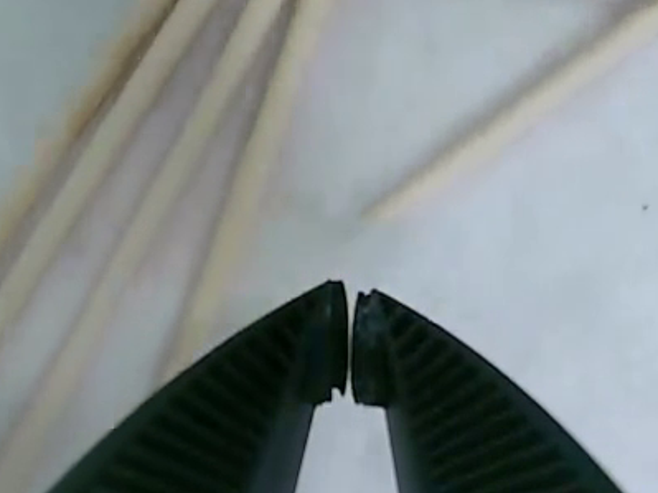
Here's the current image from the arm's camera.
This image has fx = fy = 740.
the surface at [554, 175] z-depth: 13.9 centimeters.
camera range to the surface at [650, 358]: 14.1 centimeters.
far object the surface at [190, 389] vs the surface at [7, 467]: The surface at [7, 467].
